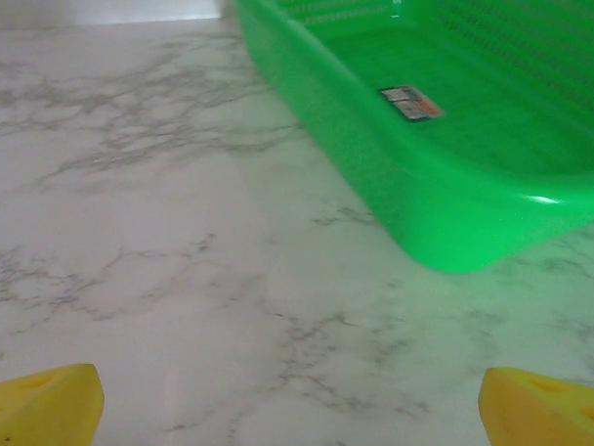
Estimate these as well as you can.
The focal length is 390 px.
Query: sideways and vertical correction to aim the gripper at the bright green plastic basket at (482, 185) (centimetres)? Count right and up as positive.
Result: 6, 4
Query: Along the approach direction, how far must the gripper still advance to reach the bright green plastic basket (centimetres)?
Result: 5
